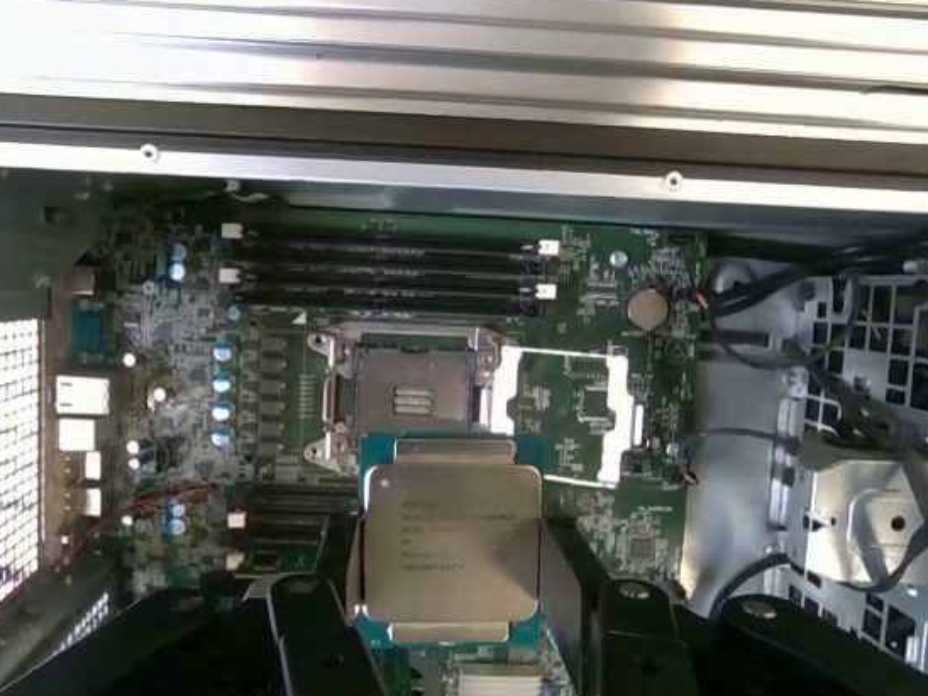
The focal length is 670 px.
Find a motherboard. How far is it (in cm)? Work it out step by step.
Location: (275, 332)
Edge pixels: (128, 391), (695, 374)
Span in the image = sqrt((695 - 128)**2 + (391 - 374)**2) = 567 px
True span ~ 28.1 cm
Distance = focal length * true span / span in the image = 670 * 28.1 / 567 = 33.2 cm
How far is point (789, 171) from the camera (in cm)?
17.9
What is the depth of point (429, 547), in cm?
16.0
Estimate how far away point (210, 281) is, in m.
0.323
